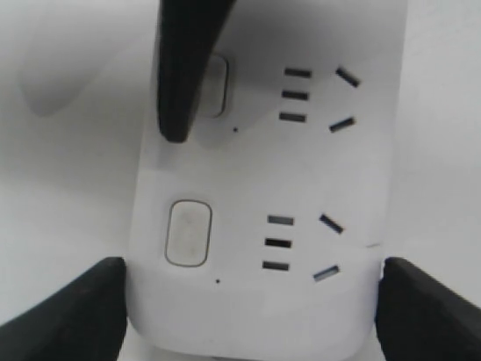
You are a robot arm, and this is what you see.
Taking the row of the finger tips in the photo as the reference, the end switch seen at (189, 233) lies above it.
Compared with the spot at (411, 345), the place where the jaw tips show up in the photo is higher.
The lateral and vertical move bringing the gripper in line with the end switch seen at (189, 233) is 18mm to the left and 21mm up.
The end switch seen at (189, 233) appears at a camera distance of 114mm.
